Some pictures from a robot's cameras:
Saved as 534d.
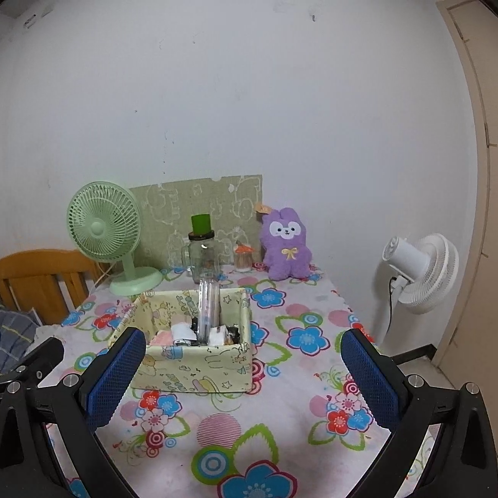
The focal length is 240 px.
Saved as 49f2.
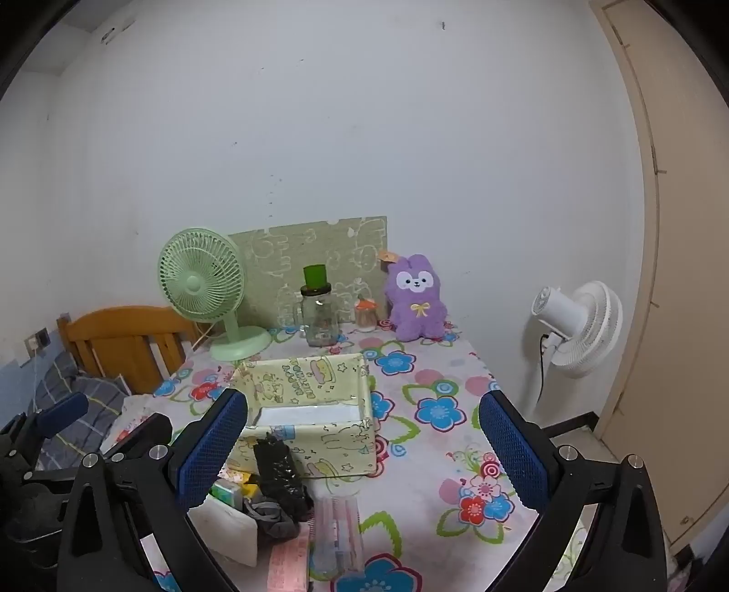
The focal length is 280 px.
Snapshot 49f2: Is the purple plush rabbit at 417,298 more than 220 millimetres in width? nope
